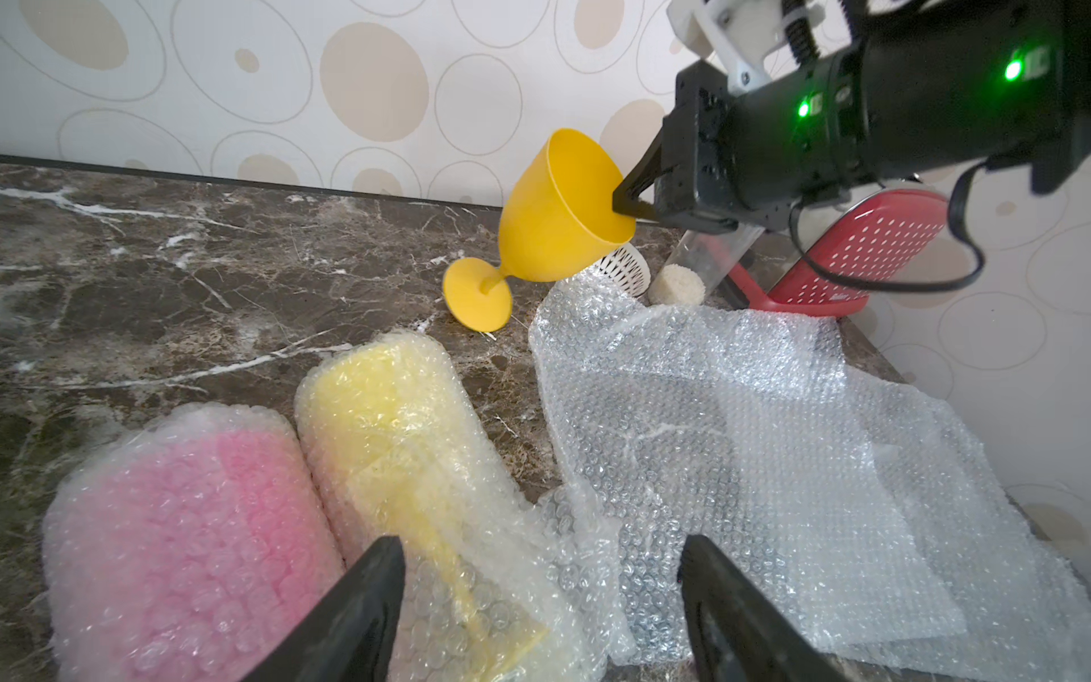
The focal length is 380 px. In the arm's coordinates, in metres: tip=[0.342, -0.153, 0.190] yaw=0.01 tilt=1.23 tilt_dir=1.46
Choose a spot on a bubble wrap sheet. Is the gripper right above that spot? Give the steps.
Bubble wrap sheet: at (721, 432)
Where the gripper would land: (471, 622)
Offset right in the picture ≈ 0.252 m
Offset up in the picture ≈ 0.170 m
Picture right, in the arm's axes = (cos(yaw), sin(yaw)) = (cos(0.01), sin(0.01)) = (1.000, 0.010)
Picture up, in the arm's axes = (-sin(yaw), cos(yaw)) = (-0.010, 1.000)
Move = offset right * picture right + offset up * picture up = 0.252 * (1.000, 0.010) + 0.170 * (-0.010, 1.000) = (0.250, 0.173) m
Goal = tip + move = (0.342, -0.153) + (0.250, 0.173) = (0.592, 0.020) m
Distance to move = sqrt(0.250^2 + 0.173^2) = 0.304 m
Lined up (within 0.02 m)? 0.304 >= 0.02, so no
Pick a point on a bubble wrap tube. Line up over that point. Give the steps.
Bubble wrap tube: at (191, 555)
Where the gripper would land: (471, 622)
Offset right in the picture ≈ -0.110 m
Offset up in the picture ≈ 0.015 m
Picture right, in the arm's axes = (cos(yaw), sin(yaw)) = (cos(0.01), sin(0.01)) = (1.000, 0.010)
Picture up, in the arm's axes = (-sin(yaw), cos(yaw)) = (-0.010, 1.000)
Move = offset right * picture right + offset up * picture up = -0.110 * (1.000, 0.010) + 0.015 * (-0.010, 1.000) = (-0.110, 0.014) m
Goal = tip + move = (0.342, -0.153) + (-0.110, 0.014) = (0.232, -0.139) m
Distance to move = sqrt((-0.110)^2 + 0.014^2) = 0.111 m
Lined up before the move (within 0.02 m)? 0.111 >= 0.02, so no
